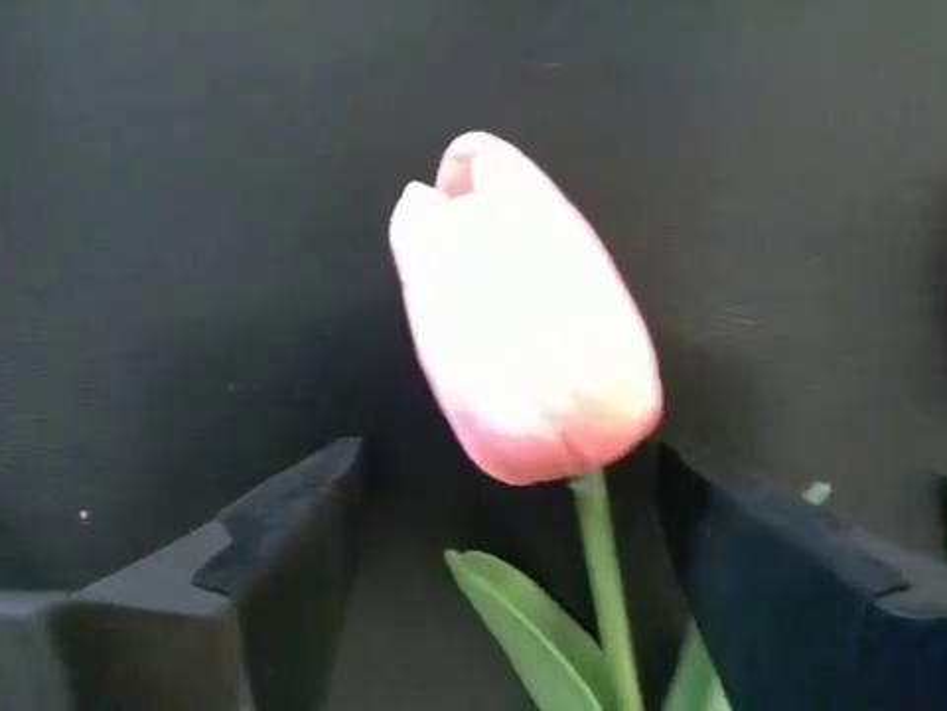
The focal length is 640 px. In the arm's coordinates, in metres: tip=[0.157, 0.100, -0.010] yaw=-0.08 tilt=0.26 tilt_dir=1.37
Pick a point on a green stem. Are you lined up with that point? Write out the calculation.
Green stem: at (618, 621)
Going straight down, the gripper lands at: (520, 472)
Offset right in the picture ≈ 0.015 m
Offset up in the picture ≈ -0.023 m
Picture right, in the arm's axes = (cos(yaw), sin(yaw)) = (cos(-0.08), sin(-0.08)) = (0.997, -0.080)
Picture up, in the arm's axes = (-sin(yaw), cos(yaw)) = (0.080, 0.997)
Move = offset right × picture right + offset up × picture up = 0.015 × (0.997, -0.080) + (-0.023) × (0.080, 0.997) = (0.013, -0.024) m
Goal = tip + move = (0.157, 0.100) + (0.013, -0.024) = (0.170, 0.076) m
Length of the move = √(0.013² + (-0.024)²) = 0.027 m
Lined up (within 0.02 m)? 0.027 ≥ 0.02, so no
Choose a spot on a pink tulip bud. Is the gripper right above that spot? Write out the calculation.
Pink tulip bud: at (533, 348)
Going straight down, the gripper lands at: (520, 472)
Offset right in the picture ≈ -0.003 m
Offset up in the picture ≈ 0.023 m
Picture right, in the arm's axes = (cos(yaw), sin(yaw)) = (cos(-0.08), sin(-0.08)) = (0.997, -0.080)
Picture up, in the arm's axes = (-sin(yaw), cos(yaw)) = (0.080, 0.997)
Move = offset right × picture right + offset up × picture up = -0.003 × (0.997, -0.080) + 0.023 × (0.080, 0.997) = (-0.001, 0.023) m
Goal = tip + move = (0.157, 0.100) + (-0.001, 0.023) = (0.156, 0.123) m
Length of the move = √((-0.001)² + 0.023²) = 0.023 m
Lined up (within 0.02 m)? 0.023 ≥ 0.02, so no
